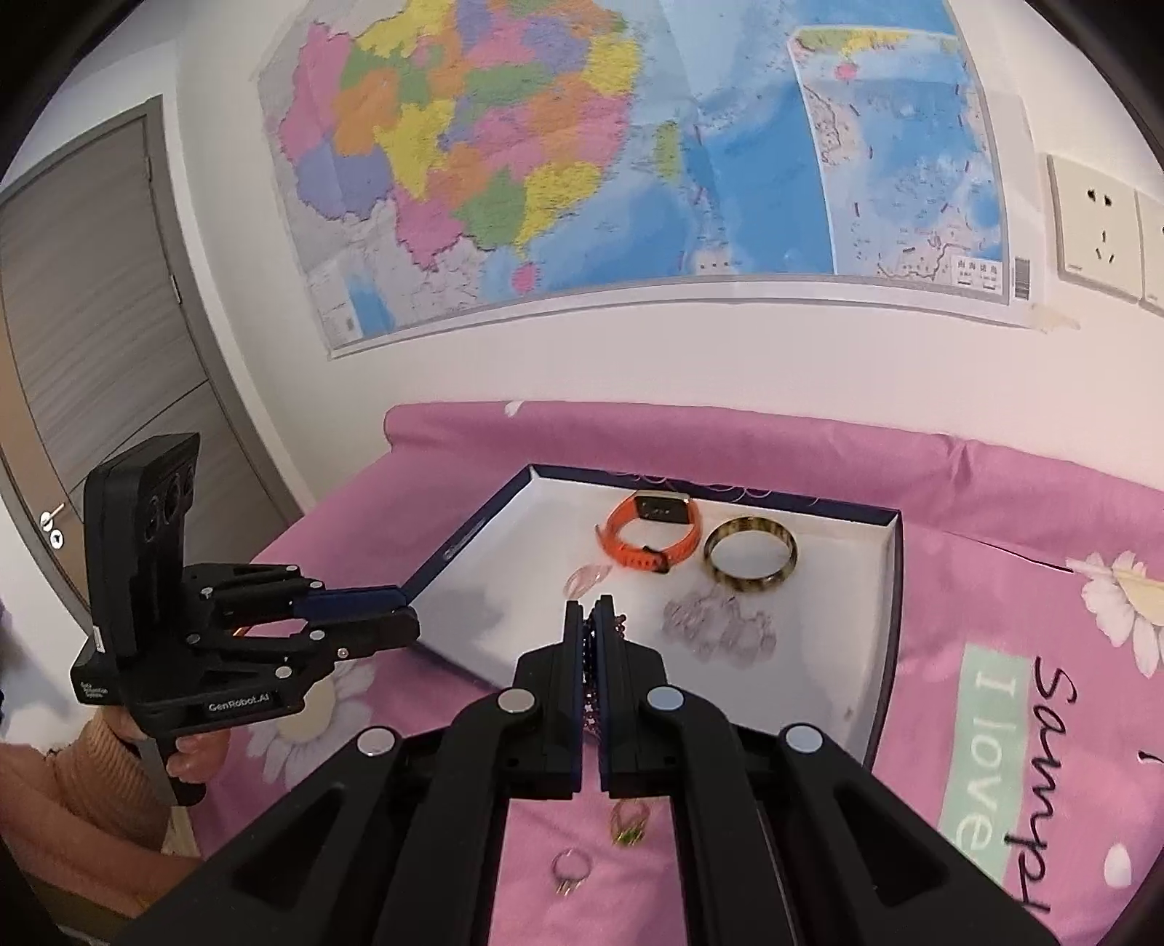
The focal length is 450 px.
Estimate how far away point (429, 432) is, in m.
0.579
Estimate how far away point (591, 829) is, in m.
0.166
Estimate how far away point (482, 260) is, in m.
0.401
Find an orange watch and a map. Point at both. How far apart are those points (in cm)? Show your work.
Orange watch: at (656, 507), depth ≈ 31.9 cm
Map: at (466, 156), depth ≈ 32.4 cm
Gap across the image ≈ 37.8 cm
Depth gap = 32.4 - 31.9 = 0.5 cm
Total distance = √(gap across the image² + depth gap²) = √(37.8² + 0.5²) = 37.8 cm
